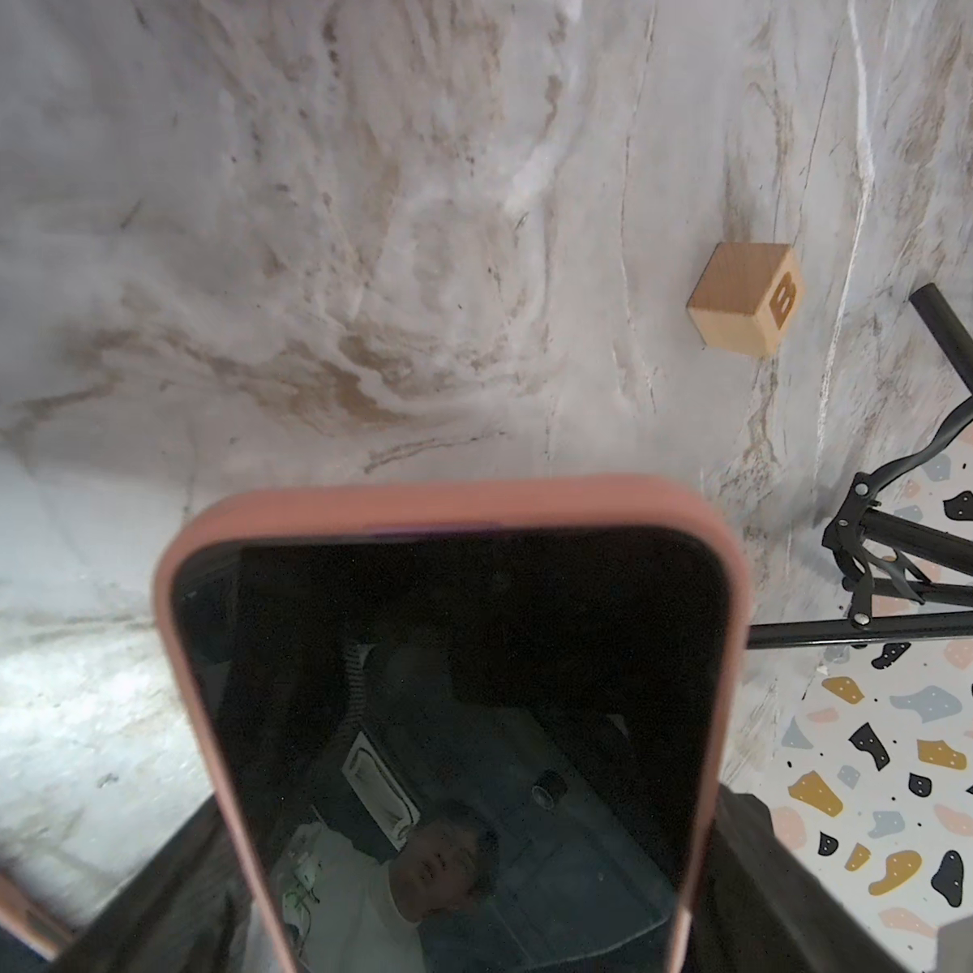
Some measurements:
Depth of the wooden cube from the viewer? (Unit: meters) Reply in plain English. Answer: The z-distance from the camera to the wooden cube is 0.211 m.
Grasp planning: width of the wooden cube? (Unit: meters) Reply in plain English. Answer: The wooden cube measures 0.040 m across.
